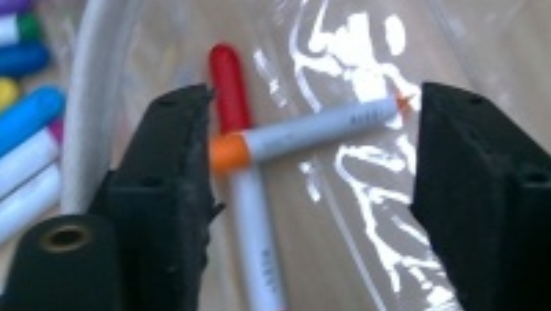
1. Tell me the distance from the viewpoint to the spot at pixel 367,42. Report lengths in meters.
0.309 meters.
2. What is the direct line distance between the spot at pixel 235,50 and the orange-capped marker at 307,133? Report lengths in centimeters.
Just about 5.5 centimeters.
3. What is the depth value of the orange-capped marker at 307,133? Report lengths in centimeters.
Close to 28.3 centimeters.
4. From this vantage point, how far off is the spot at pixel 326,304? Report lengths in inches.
11.0 inches or so.
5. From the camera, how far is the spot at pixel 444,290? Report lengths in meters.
About 0.287 meters from the camera.
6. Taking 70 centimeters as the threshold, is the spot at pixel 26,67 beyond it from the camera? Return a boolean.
False
